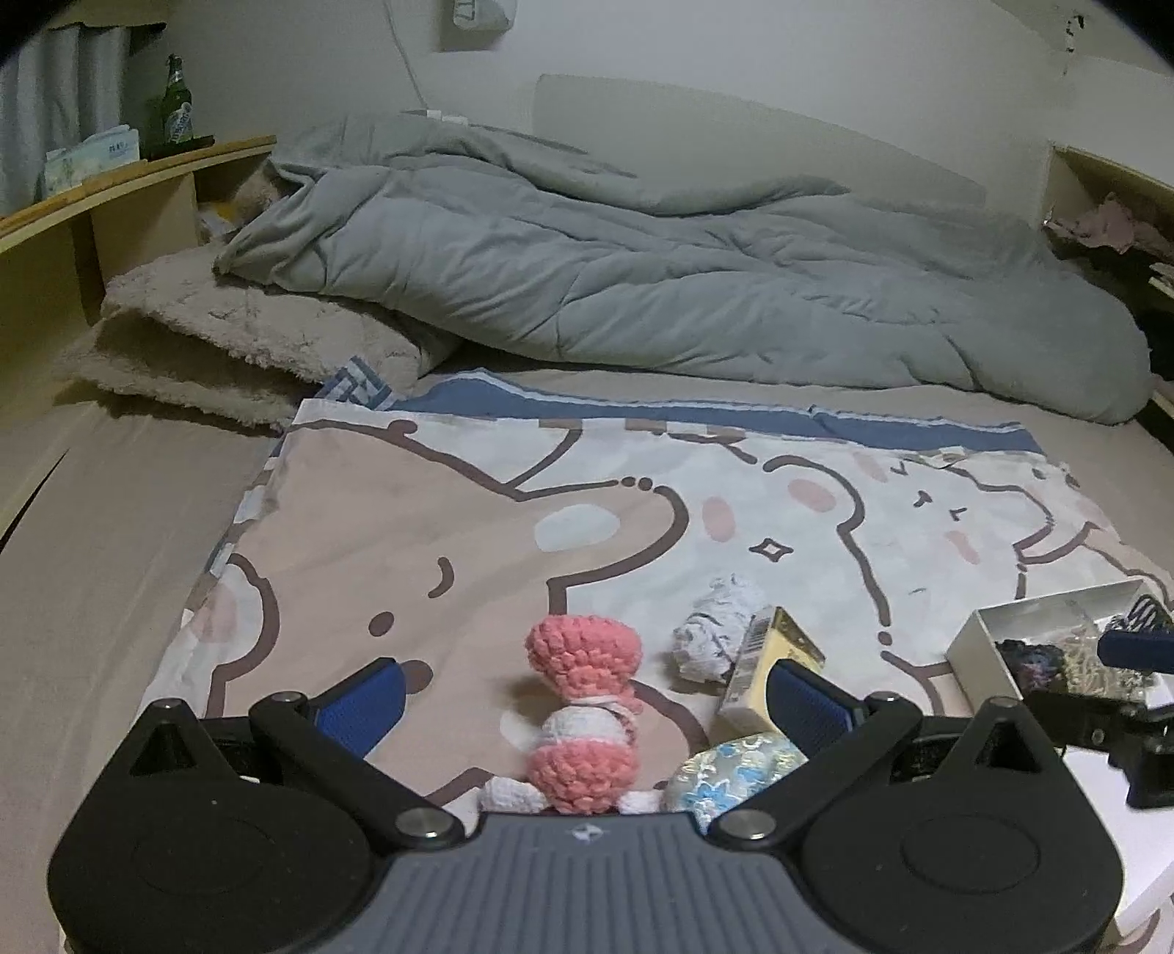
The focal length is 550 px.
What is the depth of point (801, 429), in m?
0.57
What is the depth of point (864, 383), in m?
0.70
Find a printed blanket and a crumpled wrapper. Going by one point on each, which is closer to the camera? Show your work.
Printed blanket: pixel (455, 544), depth: about 40.5 cm
Crumpled wrapper: pixel (715, 628), depth: about 31.8 cm
Compare the depths: 31.8 < 40.5
Closer: crumpled wrapper
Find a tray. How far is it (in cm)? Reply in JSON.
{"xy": [978, 652], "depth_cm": 30.9}
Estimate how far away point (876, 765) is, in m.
0.07
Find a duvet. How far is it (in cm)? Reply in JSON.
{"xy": [662, 271], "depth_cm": 66.6}
